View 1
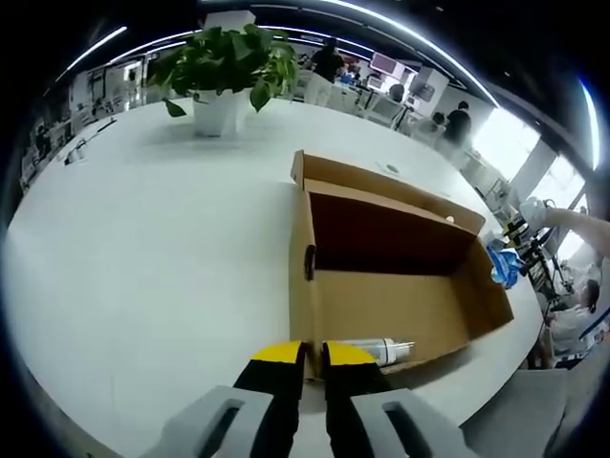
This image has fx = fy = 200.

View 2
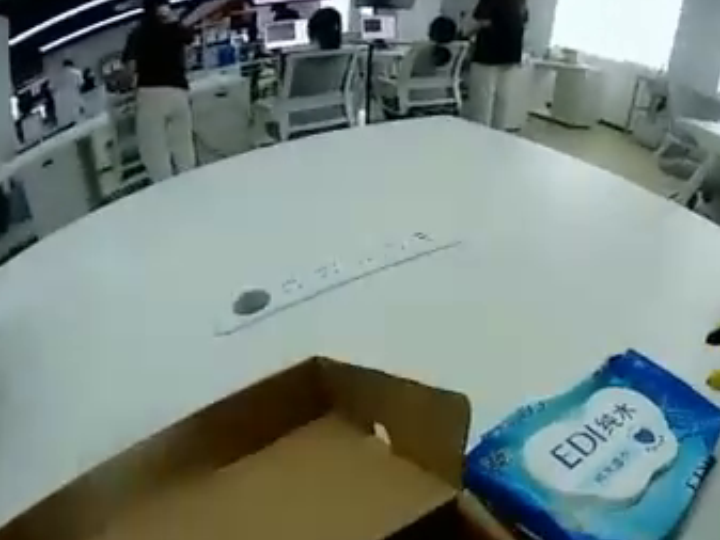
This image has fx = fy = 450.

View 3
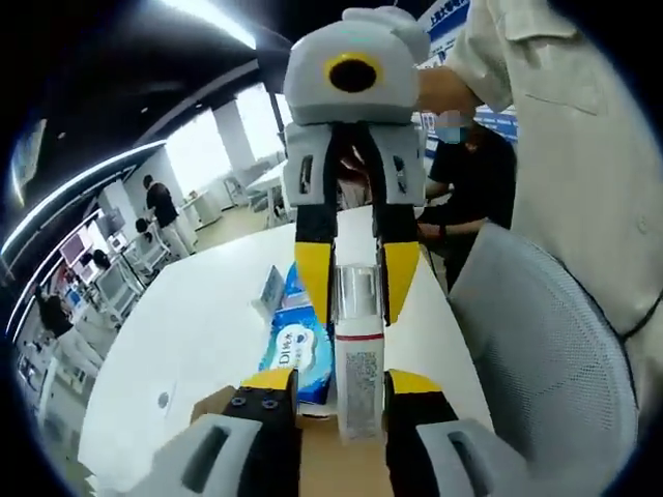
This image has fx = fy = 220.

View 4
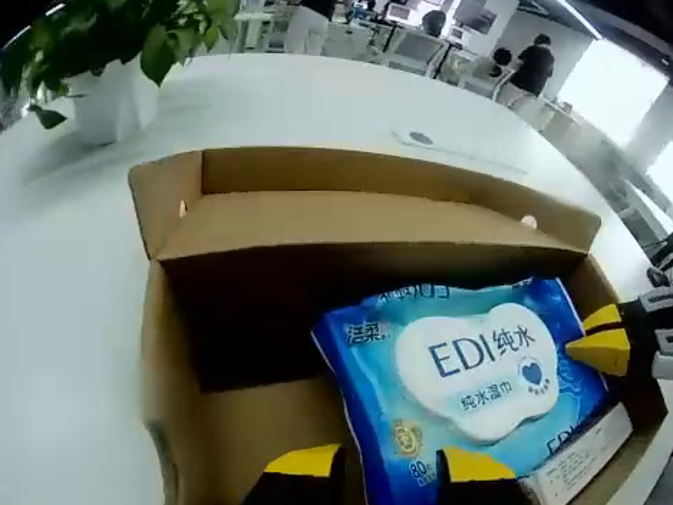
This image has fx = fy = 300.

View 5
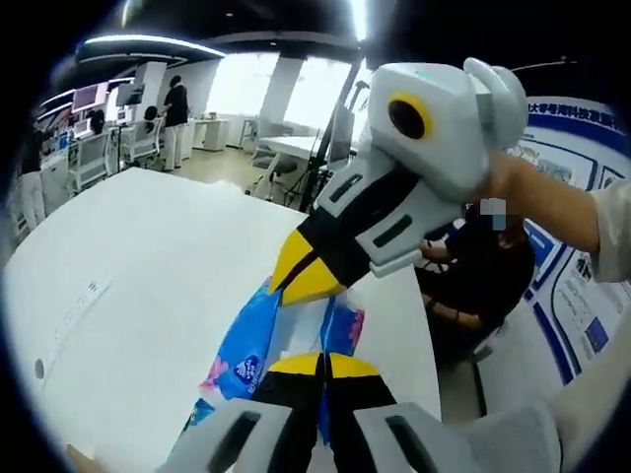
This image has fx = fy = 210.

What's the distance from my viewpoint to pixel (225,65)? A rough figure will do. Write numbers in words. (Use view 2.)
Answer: Four hundred seventy-six centimetres.
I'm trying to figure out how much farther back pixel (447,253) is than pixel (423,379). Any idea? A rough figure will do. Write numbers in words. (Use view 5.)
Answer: Sixty-seven centimetres.
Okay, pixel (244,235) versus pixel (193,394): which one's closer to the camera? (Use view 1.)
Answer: Pixel (193,394).
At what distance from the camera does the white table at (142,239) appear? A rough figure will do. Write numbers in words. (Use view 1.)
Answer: Twenty-one centimetres.
